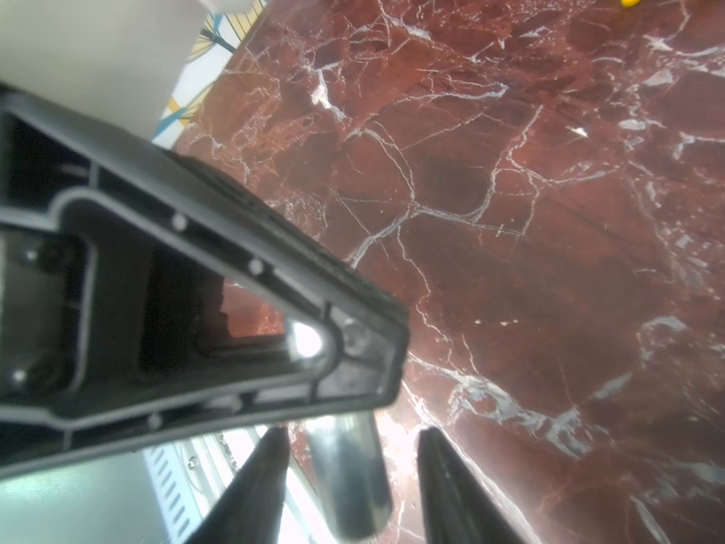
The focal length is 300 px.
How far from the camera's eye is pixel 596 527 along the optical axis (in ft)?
0.519

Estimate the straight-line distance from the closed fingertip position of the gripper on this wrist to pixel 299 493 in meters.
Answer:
0.168

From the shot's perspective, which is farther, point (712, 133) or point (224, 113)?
point (224, 113)

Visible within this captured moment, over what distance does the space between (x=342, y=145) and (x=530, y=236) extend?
188mm

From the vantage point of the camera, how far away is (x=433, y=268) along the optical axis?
229 mm

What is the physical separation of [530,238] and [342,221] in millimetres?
148

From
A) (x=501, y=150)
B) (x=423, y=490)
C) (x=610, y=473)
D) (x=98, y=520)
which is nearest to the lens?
(x=423, y=490)

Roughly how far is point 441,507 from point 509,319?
0.145m

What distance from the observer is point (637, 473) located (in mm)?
158

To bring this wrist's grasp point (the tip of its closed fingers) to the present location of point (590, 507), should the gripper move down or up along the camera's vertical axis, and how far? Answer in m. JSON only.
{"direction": "down", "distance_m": 0.061}

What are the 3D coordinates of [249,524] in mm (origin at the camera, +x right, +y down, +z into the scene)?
(-24, 49, 64)

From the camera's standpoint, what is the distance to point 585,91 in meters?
0.216

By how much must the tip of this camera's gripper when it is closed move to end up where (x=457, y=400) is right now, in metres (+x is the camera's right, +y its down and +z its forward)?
(0.064, 0.027, 0.104)

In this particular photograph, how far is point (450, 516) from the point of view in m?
0.070

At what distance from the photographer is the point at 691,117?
187mm

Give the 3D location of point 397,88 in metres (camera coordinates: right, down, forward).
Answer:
(0.032, -0.163, 0.291)

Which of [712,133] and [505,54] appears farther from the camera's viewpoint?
[505,54]

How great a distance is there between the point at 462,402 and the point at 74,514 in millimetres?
421

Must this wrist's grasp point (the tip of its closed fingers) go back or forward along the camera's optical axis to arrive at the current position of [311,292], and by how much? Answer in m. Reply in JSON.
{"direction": "back", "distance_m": 0.030}

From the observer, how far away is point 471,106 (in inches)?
9.91

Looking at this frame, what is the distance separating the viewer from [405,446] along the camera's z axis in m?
0.205

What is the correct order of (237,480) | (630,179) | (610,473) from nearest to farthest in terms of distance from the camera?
(237,480)
(610,473)
(630,179)

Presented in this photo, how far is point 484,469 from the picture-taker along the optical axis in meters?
0.184

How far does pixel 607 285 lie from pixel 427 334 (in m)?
0.108

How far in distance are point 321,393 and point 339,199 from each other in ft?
0.772

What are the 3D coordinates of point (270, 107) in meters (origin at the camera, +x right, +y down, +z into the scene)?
(-0.115, -0.190, 0.372)

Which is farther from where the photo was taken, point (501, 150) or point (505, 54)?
point (505, 54)
